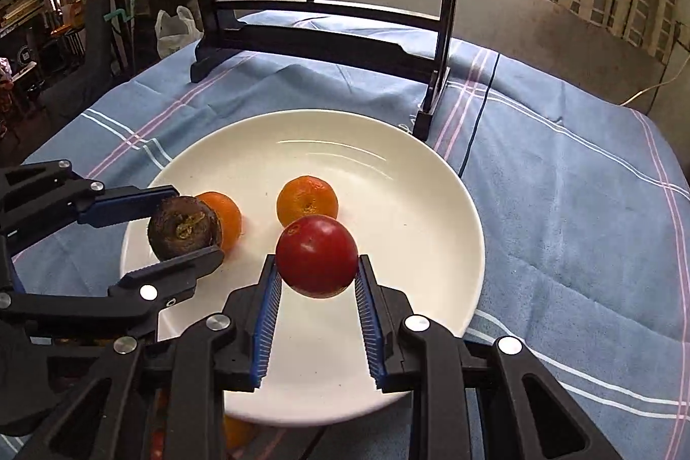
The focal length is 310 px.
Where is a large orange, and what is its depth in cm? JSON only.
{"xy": [306, 195], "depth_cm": 21.2}
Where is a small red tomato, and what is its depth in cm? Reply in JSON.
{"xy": [317, 255], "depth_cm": 10.3}
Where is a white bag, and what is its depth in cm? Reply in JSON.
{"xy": [177, 30], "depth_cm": 105.6}
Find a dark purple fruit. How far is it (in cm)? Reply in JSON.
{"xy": [185, 225], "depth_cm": 14.7}
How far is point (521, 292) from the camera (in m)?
0.188
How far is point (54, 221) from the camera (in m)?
0.111
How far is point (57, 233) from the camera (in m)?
0.230
